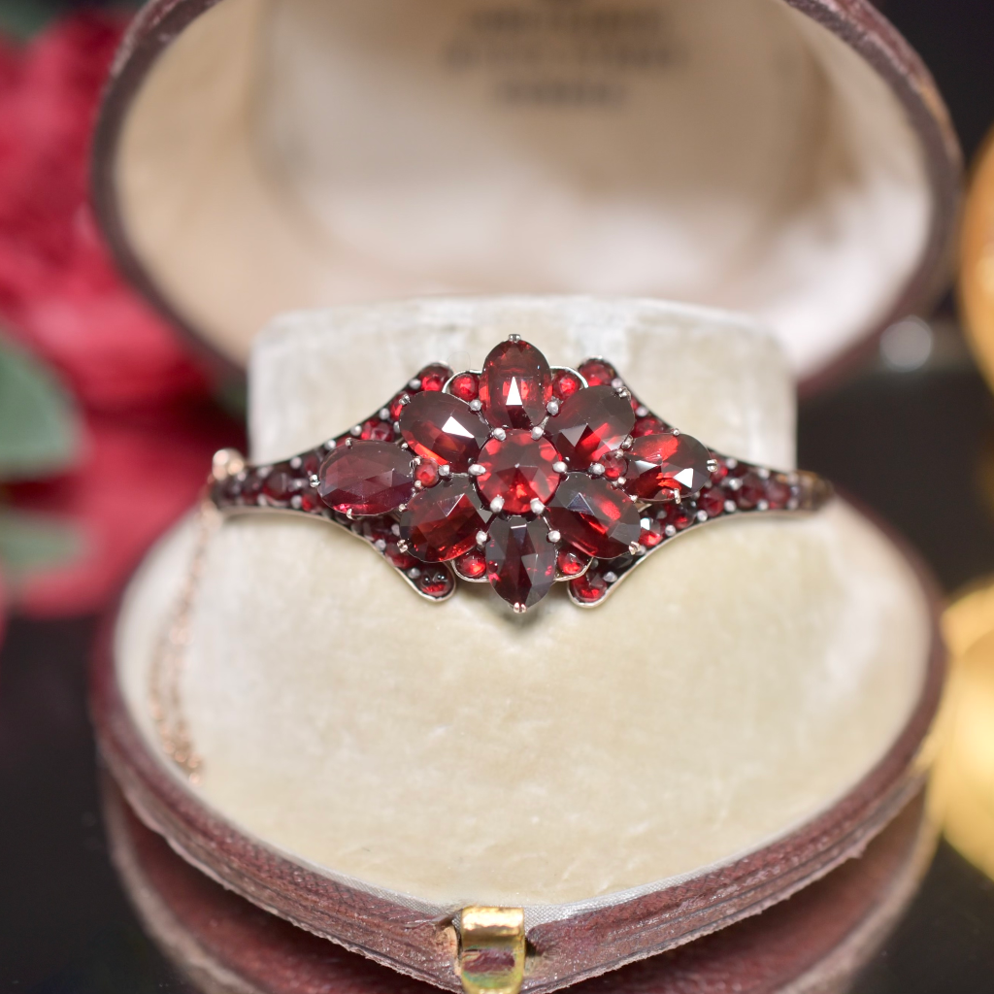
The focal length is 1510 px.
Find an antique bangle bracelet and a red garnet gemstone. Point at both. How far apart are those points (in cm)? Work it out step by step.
Antique bangle bracelet: at (513, 480), depth ≈ 14.3 cm
Red garnet gemstone: at (593, 515), depth ≈ 14.3 cm
Difference in the image plane ≈ 0.8 cm
Depth difference = 14.3 - 14.3 = 0.0 cm
Total distance = √(difference in the image plane² + depth difference²) = √(0.8² + 0.0²) = 0.8 cm
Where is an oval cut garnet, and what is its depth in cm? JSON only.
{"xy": [366, 479], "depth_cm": 14.6}
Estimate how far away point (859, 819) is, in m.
0.15
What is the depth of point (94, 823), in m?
0.17
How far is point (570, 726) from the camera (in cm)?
14.7
